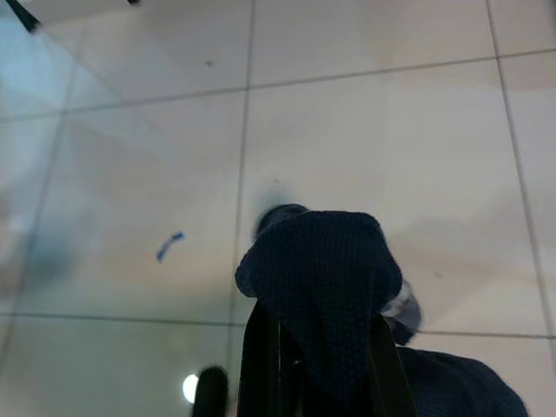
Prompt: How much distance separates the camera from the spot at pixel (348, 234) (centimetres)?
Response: 8.0

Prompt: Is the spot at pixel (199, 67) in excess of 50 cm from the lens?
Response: Yes.

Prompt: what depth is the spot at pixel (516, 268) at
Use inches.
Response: 24.4

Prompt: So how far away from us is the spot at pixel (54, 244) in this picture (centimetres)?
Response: 87.8

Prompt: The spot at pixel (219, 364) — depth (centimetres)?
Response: 68.2

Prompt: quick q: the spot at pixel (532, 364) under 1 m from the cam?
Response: Yes.

